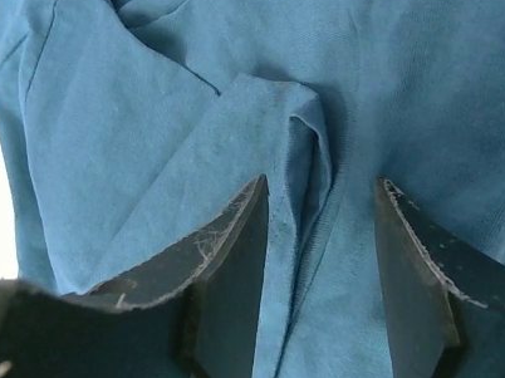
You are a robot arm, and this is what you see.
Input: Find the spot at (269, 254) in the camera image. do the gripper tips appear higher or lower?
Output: higher
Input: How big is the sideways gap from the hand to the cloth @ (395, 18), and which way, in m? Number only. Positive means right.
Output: +0.021
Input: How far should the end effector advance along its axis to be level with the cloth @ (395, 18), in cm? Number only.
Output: 2.7
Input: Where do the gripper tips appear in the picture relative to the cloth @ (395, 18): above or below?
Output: below
